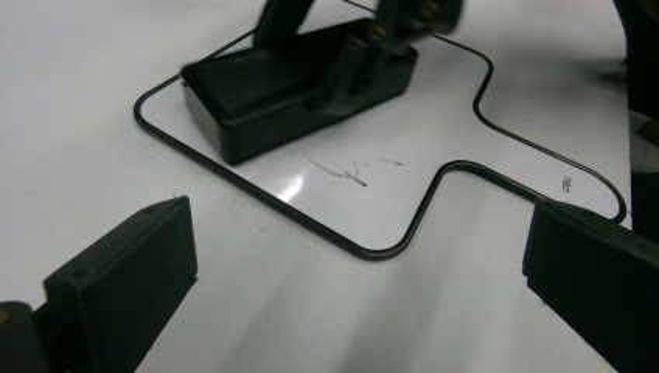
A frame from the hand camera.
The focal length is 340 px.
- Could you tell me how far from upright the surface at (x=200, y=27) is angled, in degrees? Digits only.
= 90
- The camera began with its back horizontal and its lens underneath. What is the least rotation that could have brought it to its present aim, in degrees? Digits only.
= 38
